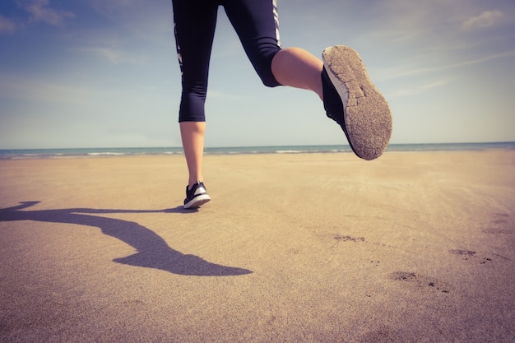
The camera sees the black sneaker at (355, 102) at a depth of seventy-four centimetres.
The true width of the black sneaker at (355, 102) is twelve centimetres.
Physically, the black sneaker at (355, 102) is about twenty-five centimetres in length.
